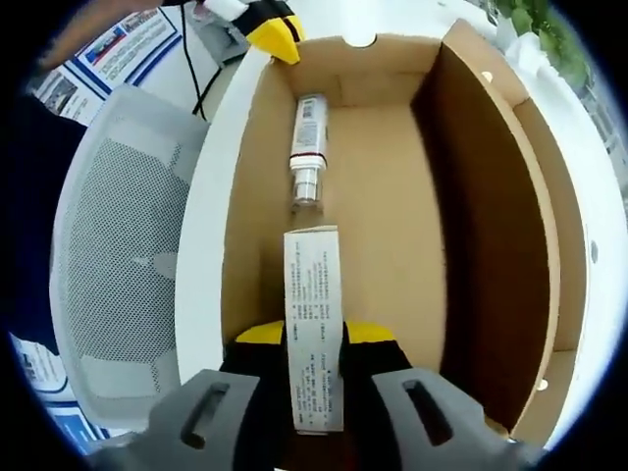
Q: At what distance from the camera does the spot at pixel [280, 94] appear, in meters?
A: 0.145m
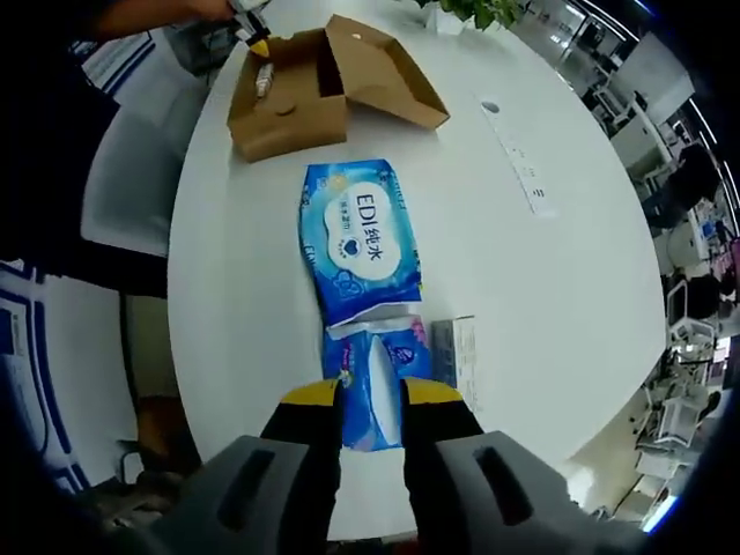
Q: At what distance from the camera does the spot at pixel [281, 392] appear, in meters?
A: 0.244m
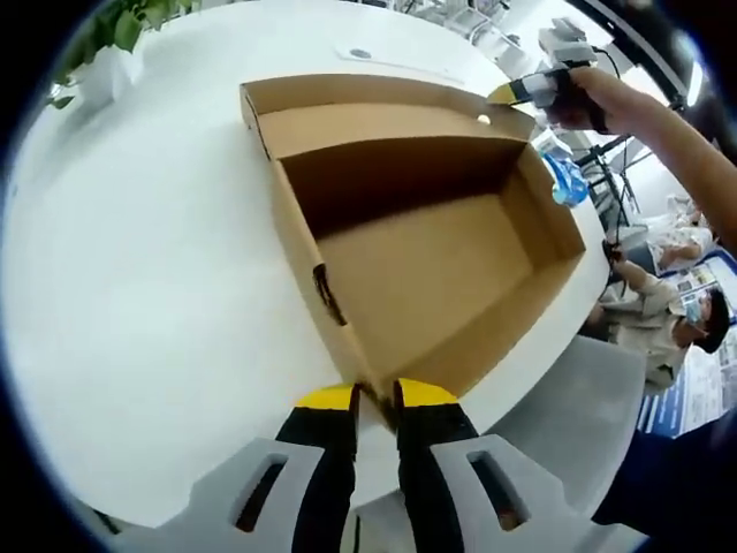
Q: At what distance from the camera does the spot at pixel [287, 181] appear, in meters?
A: 0.105m
